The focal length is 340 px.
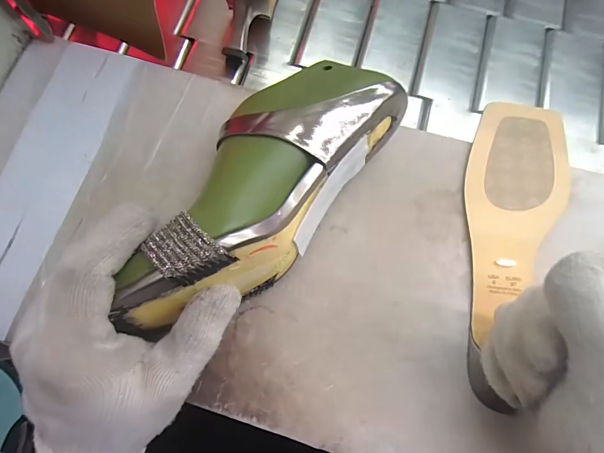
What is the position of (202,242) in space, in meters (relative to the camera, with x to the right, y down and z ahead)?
(-0.051, 0.008, 0.171)

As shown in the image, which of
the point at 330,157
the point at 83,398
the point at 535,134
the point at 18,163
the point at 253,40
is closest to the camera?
the point at 83,398

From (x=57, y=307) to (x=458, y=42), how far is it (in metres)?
0.440

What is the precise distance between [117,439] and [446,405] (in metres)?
0.213

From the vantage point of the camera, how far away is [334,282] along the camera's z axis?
25.8cm

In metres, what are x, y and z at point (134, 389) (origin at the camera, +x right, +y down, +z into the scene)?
(-0.086, 0.083, 0.167)

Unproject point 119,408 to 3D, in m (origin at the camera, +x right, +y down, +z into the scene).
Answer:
(-0.091, 0.090, 0.161)

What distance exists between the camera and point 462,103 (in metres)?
0.371

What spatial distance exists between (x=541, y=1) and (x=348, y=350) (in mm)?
444

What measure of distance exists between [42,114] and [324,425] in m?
0.324

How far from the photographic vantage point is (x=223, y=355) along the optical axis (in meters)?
0.233

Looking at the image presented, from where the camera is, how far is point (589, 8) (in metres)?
0.422

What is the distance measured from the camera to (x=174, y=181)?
0.866ft

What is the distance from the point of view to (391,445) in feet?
0.771

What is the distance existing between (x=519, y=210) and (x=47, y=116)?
1.256 ft

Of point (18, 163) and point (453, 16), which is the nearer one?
point (18, 163)

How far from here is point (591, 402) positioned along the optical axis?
0.159 meters

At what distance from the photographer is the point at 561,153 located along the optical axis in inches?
11.83

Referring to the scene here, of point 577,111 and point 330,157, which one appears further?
point 577,111

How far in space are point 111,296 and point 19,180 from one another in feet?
0.530

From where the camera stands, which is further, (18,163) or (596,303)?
(18,163)

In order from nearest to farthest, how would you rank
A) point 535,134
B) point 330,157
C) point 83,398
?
point 83,398, point 330,157, point 535,134

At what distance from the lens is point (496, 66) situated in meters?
0.386
